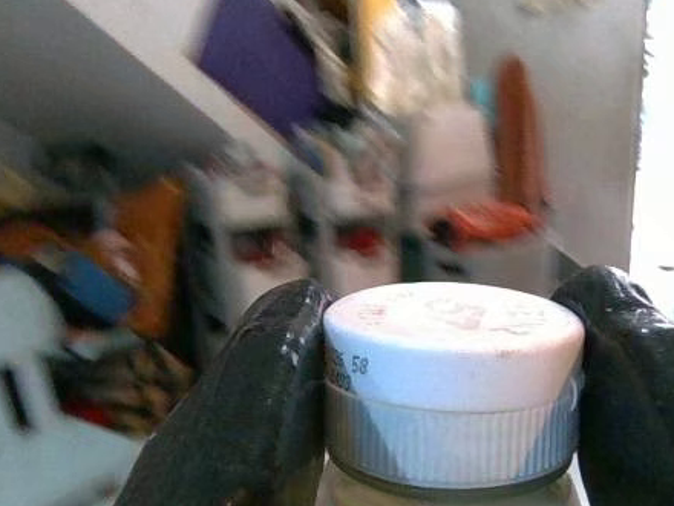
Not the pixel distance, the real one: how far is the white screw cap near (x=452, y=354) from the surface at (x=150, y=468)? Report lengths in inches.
My estimate is 1.4 inches.
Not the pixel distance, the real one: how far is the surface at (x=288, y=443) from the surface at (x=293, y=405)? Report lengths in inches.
My estimate is 0.2 inches.
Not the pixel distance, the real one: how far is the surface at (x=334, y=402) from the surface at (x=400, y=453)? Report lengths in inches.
My estimate is 0.4 inches.
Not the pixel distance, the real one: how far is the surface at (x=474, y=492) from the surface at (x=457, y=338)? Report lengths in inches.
My estimate is 0.8 inches.
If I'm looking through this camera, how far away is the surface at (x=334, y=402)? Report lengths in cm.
I'd say 8.0 centimetres.
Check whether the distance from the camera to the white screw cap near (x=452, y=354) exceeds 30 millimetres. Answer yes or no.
Yes.
